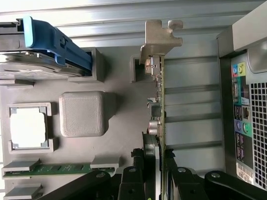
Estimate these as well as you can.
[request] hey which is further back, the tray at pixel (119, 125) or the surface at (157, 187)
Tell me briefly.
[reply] The tray at pixel (119, 125) lies farther out.
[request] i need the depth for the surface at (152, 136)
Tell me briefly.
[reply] Roughly 6.3 inches from the viewpoint.
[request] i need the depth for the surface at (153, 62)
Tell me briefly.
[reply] About 5.9 inches.
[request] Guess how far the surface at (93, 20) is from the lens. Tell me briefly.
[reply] It's roughly 10.4 inches from the lens.
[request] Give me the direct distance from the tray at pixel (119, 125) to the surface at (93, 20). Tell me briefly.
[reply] I get 5.8 inches.
